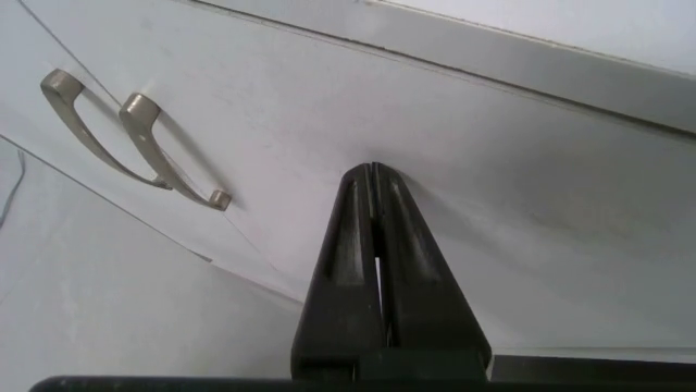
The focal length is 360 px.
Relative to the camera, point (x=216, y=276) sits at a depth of 0.891m.
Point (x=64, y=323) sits 0.884m from the camera.
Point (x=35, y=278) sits 0.928m from the camera.
